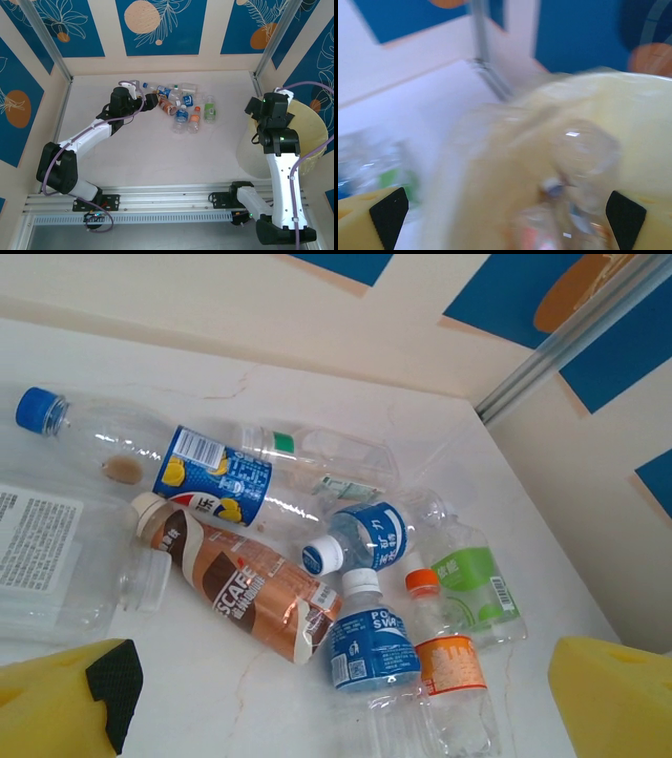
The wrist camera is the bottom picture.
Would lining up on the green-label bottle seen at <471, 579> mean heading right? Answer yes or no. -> yes
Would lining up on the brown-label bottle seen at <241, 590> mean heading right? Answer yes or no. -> no
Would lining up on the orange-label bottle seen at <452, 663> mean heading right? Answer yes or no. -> yes
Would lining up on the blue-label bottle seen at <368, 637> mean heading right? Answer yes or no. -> yes
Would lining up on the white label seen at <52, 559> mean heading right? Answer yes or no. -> no
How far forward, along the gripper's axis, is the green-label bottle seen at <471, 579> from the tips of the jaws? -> 26 cm
